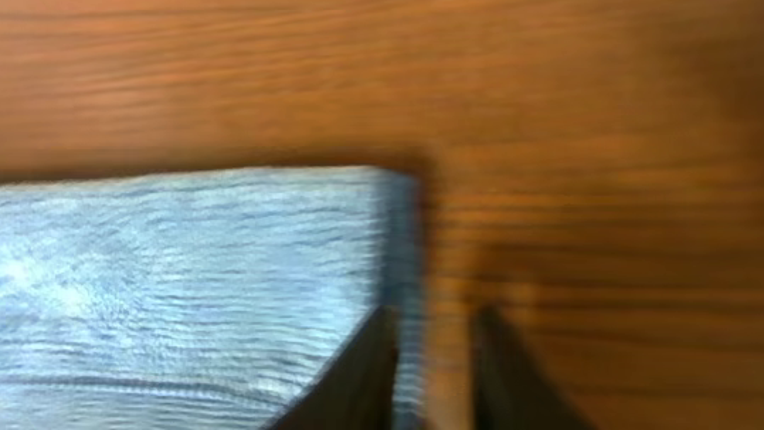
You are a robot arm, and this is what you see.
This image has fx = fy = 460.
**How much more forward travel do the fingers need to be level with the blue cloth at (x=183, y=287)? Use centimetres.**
Approx. 3.8 cm

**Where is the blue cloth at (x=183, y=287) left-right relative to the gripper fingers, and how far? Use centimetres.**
Left: 7.5 cm

